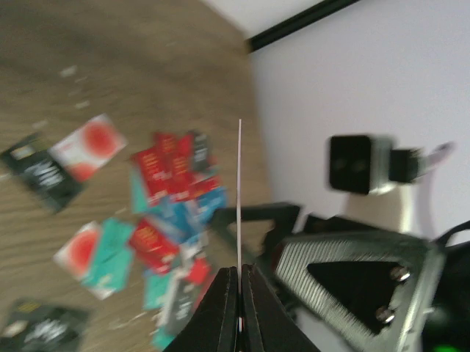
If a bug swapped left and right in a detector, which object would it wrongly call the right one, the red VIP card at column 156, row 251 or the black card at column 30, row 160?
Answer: the black card
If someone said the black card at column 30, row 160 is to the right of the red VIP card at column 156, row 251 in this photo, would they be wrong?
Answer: yes
